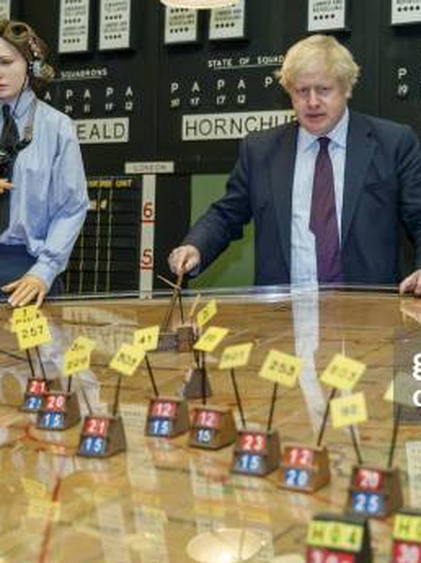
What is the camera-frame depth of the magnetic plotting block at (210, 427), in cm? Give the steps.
Edges: (189, 428), (236, 428)
Physical span across the view ≈ 4.7 cm
Apparent span = 236 - 189 = 47 px
Focal length ≈ 950 px
Distance = focal length * physical span / apparent span = 950 * 4.7 / 47 = 95.0 cm
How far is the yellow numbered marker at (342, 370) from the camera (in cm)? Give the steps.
Edges: (352, 358), (333, 388)
Physical span across the view ≈ 3.4 cm
Apparent span = sqrt((352 - 333)^2 + (388 - 358)^2) = 36 px
Distance = focal length * physical span / apparent span = 950 * 3.4 / 36 = 89.7 cm
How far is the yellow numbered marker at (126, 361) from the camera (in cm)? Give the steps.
Edges: (137, 345), (119, 374)
Physical span across the view ≈ 3.8 cm
Apparent span = sqrt((137 - 119)^2 + (374 - 345)^2) = 34 px
Distance = focal length * physical span / apparent span = 950 * 3.8 / 34 = 106.2 cm
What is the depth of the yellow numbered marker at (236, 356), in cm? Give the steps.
Edges: (219, 368), (252, 343)
Physical span across the view ≈ 4.5 cm
Apparent span = sqrt((252 - 219)^2 + (368 - 343)^2) = 41 px
Distance = focal length * physical span / apparent span = 950 * 4.5 / 41 = 104.3 cm
